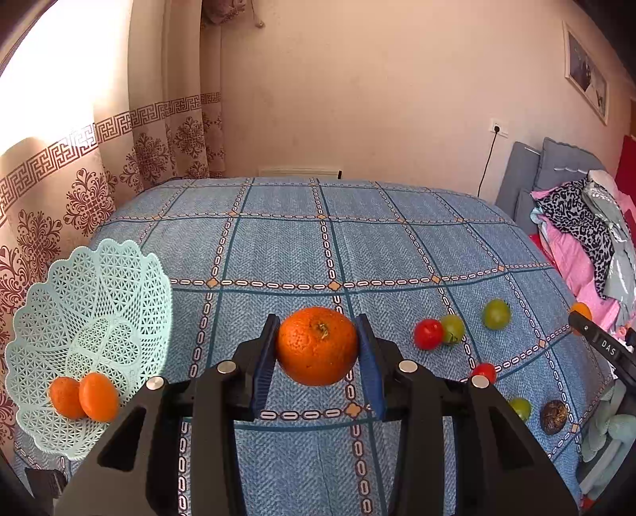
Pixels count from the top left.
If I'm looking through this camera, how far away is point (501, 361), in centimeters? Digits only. 18.7
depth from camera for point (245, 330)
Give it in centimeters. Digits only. 20.3
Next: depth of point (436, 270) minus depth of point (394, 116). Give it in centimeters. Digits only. -72.3
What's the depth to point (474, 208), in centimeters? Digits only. 43.2
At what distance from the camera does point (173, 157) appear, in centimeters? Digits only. 61.0
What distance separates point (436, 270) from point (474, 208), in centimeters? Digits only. 26.7
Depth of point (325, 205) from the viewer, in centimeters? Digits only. 38.4
